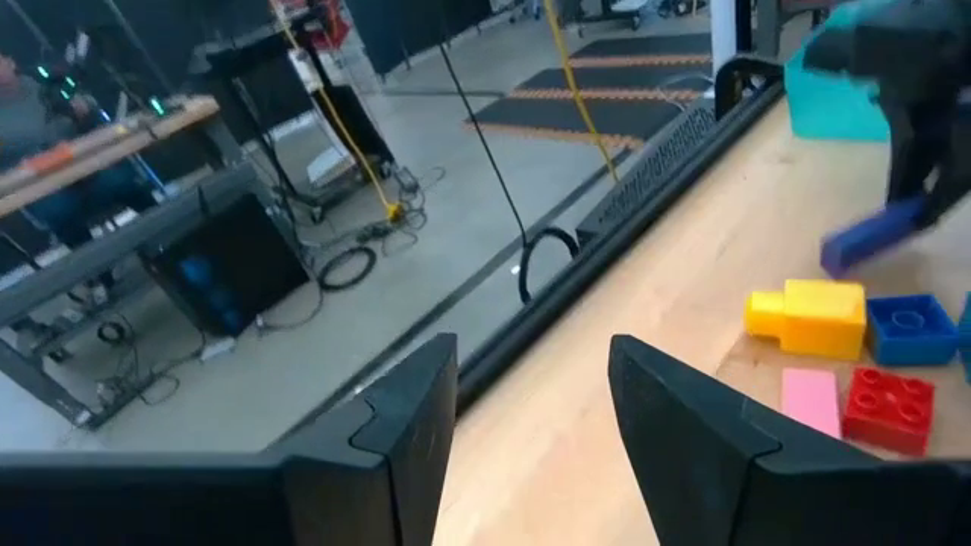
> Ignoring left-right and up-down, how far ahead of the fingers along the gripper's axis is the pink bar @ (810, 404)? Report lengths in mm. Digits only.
111
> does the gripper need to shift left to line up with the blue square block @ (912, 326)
Nope.
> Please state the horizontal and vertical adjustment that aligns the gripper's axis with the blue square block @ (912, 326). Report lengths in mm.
right by 212, down by 56
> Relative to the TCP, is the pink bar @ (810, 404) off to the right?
Yep.
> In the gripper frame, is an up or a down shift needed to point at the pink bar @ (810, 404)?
down
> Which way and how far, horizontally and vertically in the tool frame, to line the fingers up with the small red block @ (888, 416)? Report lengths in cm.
right by 17.4, down by 8.2
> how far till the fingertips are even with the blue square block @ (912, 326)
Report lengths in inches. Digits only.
5.4
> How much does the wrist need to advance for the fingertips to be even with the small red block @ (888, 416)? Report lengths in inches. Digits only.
3.7
